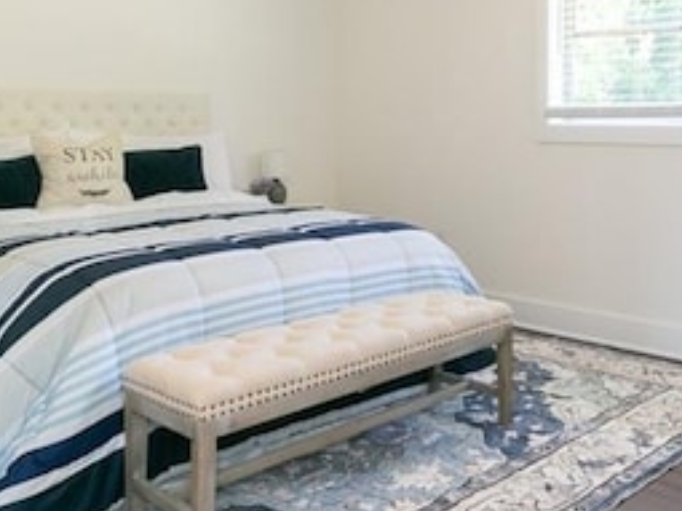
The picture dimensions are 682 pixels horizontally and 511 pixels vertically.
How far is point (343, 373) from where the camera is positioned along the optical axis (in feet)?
8.29

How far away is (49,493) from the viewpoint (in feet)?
8.04

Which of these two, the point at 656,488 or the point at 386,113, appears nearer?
the point at 656,488

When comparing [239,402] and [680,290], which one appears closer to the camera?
[239,402]

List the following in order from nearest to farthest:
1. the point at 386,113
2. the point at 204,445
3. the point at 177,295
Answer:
1. the point at 204,445
2. the point at 177,295
3. the point at 386,113

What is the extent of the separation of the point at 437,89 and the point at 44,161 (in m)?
2.10

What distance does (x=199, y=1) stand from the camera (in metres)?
5.08

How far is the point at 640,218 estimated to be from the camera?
12.8 ft

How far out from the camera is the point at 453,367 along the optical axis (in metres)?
3.43

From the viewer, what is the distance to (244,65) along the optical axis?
5.30 m

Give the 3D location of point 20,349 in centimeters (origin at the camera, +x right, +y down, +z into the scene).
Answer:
(-86, 25, 263)

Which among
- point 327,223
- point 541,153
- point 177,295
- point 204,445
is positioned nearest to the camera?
point 204,445

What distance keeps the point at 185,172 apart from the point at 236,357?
7.18 feet

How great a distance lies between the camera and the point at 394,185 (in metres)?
5.31

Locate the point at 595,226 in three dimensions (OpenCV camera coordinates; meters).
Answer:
(1.32, -0.15, 4.14)

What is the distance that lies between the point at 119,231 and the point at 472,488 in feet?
5.45

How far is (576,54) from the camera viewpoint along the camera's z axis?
13.7 ft

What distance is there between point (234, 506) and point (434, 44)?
3.14 m

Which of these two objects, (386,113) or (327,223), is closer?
(327,223)

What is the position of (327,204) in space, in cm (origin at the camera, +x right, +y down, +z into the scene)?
(-6, -35, 577)

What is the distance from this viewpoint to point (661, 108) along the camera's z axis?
3794 mm

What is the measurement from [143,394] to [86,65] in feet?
9.27

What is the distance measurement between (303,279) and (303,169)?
2702 millimetres
